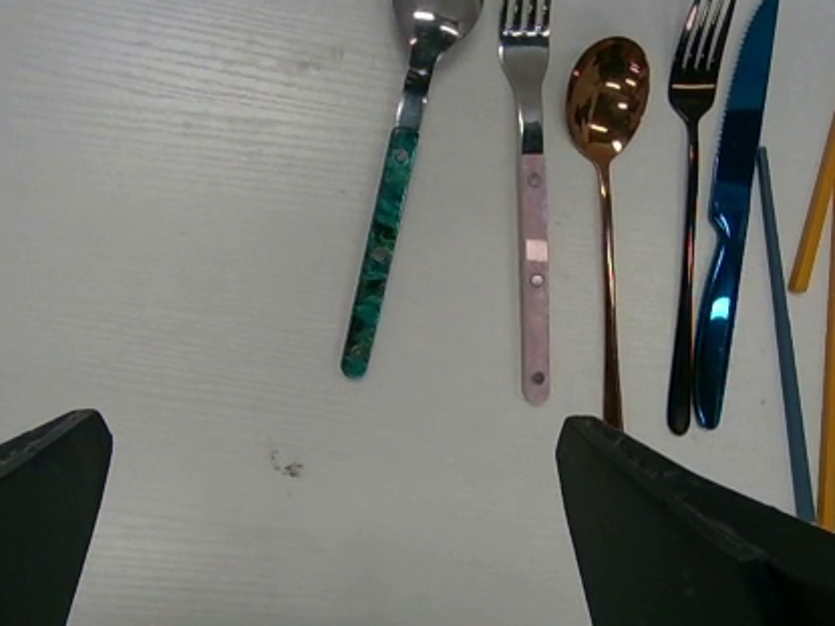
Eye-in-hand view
Sweeping your gaze from the left side of the picture, which of the pink-handled fork seen at column 532, row 168 or the blue knife seen at column 731, row 208 would you notice earlier? -> the pink-handled fork
If some code reports x(the teal-handled spoon seen at column 409, row 147) < x(the copper spoon seen at column 602, row 158) for this photo, which way across the image, left or right, does its x-axis run? -> right
If this photo were printed on thin paper and viewed through the back against a light, would the black fork seen at column 695, row 188 appear to the right or left of the teal-handled spoon seen at column 409, row 147? -> left
If the blue knife seen at column 731, row 208 is towed to the right on screen, is it being pulled toward the copper spoon seen at column 602, row 158? -> no
To get the black fork seen at column 695, row 188 more centred, should the arm rotate the camera a bit left? -> no
